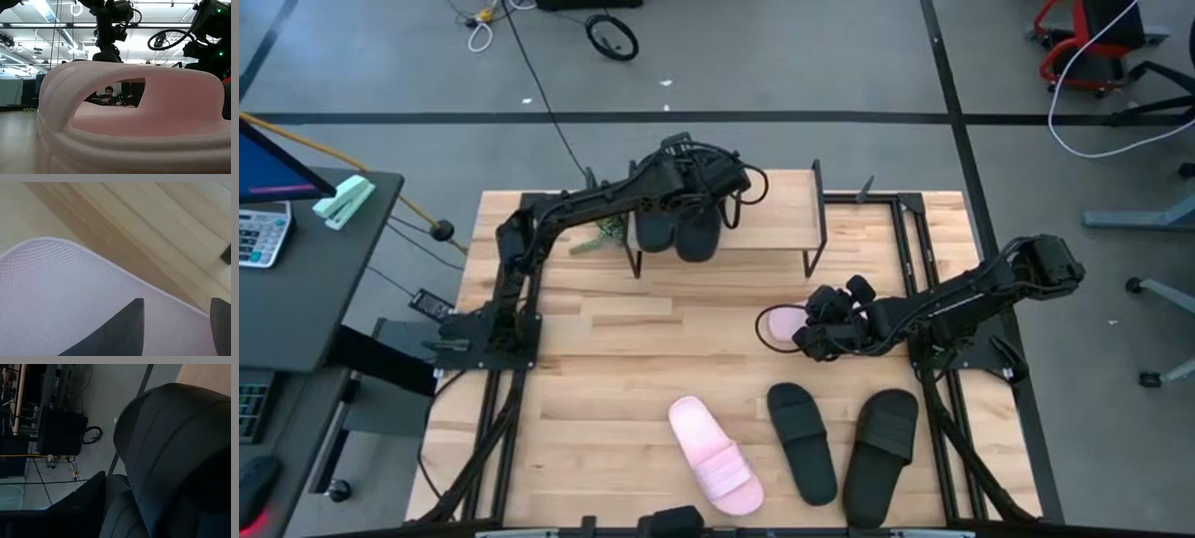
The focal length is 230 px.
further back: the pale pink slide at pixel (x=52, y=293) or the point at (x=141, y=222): The point at (x=141, y=222)
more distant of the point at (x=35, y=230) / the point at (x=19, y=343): The point at (x=35, y=230)
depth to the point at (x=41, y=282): 0.138 m
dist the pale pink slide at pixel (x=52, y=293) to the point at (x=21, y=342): 0.028 m
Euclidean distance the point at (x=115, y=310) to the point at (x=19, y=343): 0.050 m
